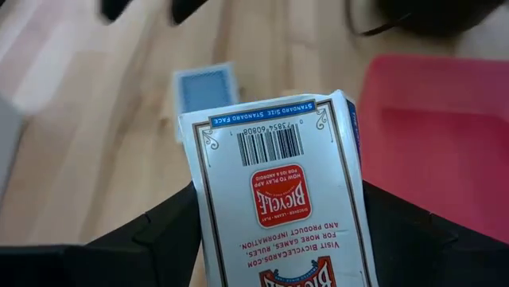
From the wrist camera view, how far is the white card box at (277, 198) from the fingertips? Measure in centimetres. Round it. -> The distance separating the white card box at (277, 198) from the fingertips is 2 centimetres.
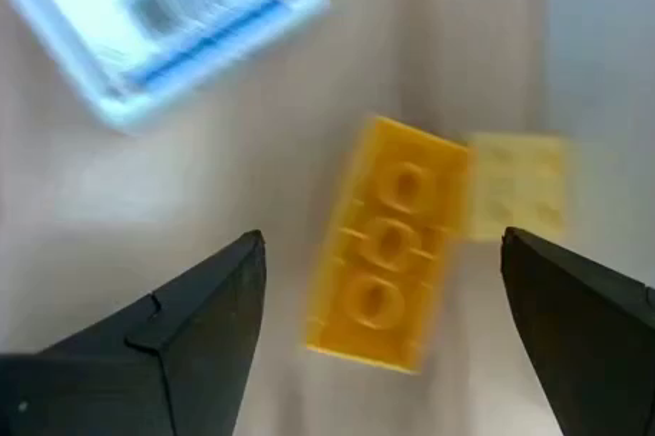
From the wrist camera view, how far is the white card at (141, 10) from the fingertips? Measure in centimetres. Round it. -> The distance separating the white card at (141, 10) from the fingertips is 9 centimetres.
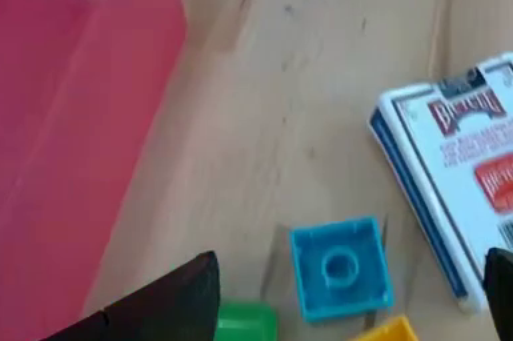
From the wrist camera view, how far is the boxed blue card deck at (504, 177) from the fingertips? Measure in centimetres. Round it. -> The distance separating the boxed blue card deck at (504, 177) from the fingertips is 9 centimetres.
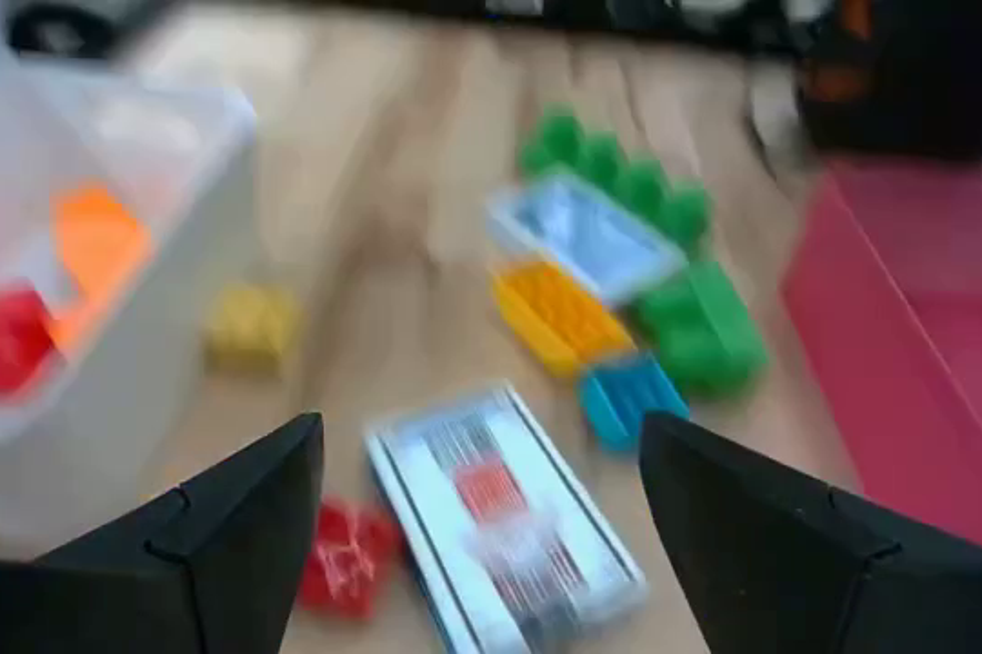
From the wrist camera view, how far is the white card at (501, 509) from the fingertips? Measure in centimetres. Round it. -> The distance separating the white card at (501, 509) from the fingertips is 11 centimetres.
